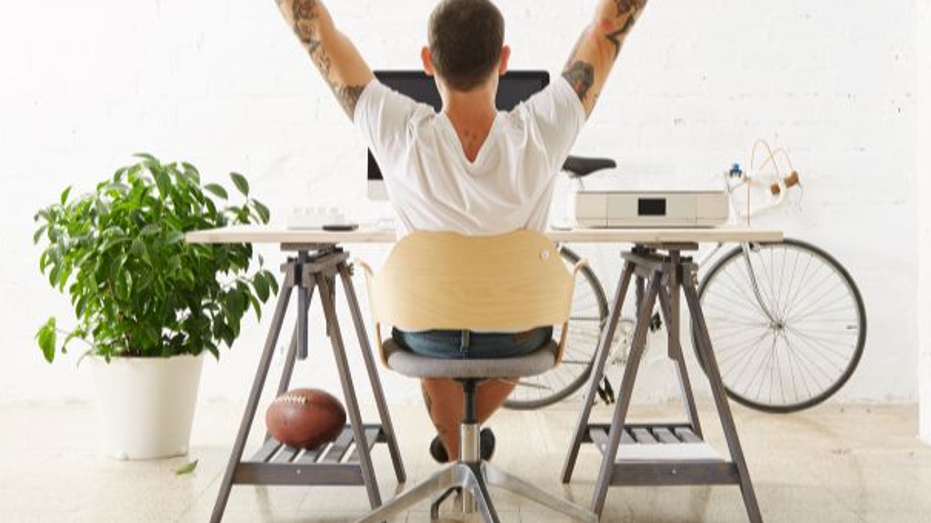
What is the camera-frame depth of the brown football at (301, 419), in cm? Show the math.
Edge pixels: (265, 419), (347, 419)
True size across the line of sight ~ 20.0 cm
Size in the image = 347 - 265 = 82 px
Focal length ~ 1240 px
Depth = focal length * true size / size in the image = 1240 * 20.0 / 82 = 302.4 cm
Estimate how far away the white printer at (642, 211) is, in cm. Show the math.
Edge pixels: (574, 208), (729, 208)
True size across the line of sight ~ 38.1 cm
Size in the image = 729 - 574 = 155 px
Depth = focal length * true size / size in the image = 1240 * 38.1 / 155 = 304.8 cm
